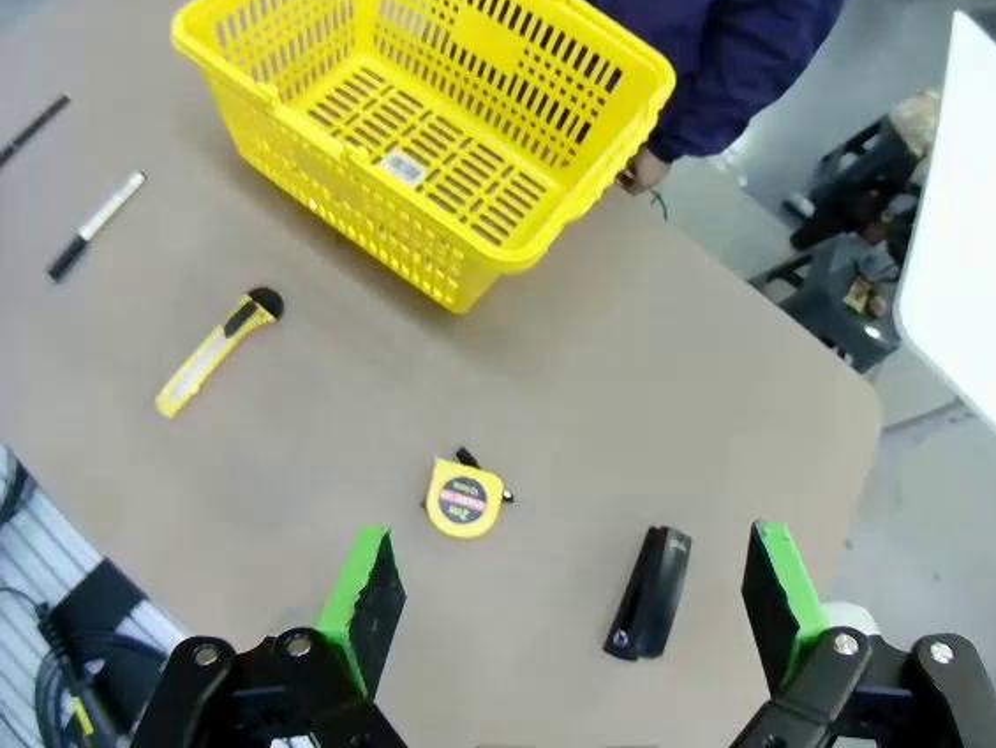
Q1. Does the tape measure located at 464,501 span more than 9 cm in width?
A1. no

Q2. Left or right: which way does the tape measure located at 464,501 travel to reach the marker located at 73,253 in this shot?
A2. left

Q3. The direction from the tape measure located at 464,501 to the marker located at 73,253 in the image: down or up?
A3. up

